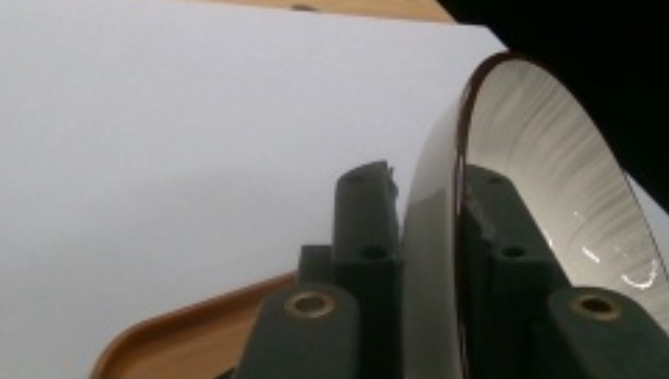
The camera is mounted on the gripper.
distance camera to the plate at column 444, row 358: 3.2in.
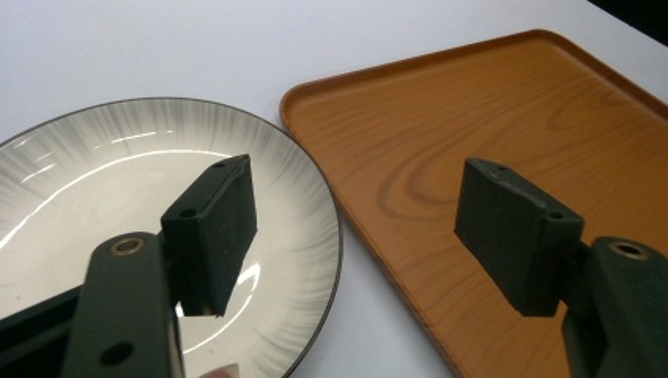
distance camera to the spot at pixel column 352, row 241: 8.2in.
